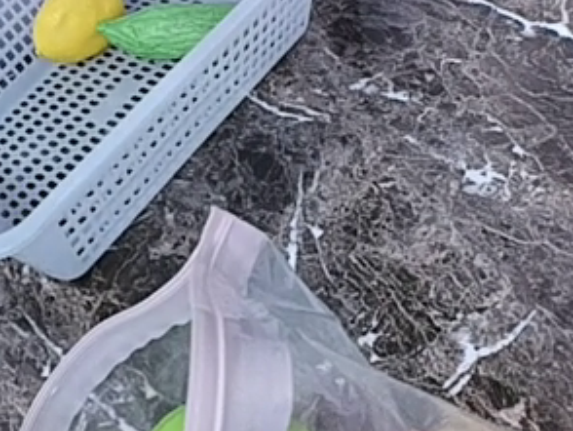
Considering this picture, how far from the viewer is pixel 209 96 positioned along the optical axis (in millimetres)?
414

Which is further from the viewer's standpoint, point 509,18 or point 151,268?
point 509,18

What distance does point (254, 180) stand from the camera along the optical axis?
1.452ft

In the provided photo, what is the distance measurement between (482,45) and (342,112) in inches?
4.87

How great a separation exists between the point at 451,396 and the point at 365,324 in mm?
64

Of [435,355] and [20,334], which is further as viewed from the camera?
[20,334]

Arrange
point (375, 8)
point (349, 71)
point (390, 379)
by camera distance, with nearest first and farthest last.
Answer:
point (390, 379) < point (349, 71) < point (375, 8)

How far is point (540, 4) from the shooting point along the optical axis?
1.634 ft

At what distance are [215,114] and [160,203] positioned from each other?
7.1cm

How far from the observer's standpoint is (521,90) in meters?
0.451

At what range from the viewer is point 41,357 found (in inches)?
15.36

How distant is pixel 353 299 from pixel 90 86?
11.18 inches

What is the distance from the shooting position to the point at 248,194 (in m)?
0.436

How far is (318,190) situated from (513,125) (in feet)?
0.464

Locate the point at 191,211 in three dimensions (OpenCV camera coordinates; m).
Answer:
(-0.062, -0.003, 0.435)

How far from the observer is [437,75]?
471 millimetres

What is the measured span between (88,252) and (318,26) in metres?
0.263

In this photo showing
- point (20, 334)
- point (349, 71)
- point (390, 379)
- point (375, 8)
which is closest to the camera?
point (390, 379)

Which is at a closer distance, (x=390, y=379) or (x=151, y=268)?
(x=390, y=379)

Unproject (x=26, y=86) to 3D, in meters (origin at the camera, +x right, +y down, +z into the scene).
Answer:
(-0.218, -0.112, 0.529)

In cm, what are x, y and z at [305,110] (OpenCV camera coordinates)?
(1.4, -7.4, 47.2)

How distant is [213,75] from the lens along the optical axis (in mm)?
407

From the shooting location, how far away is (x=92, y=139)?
48.5cm
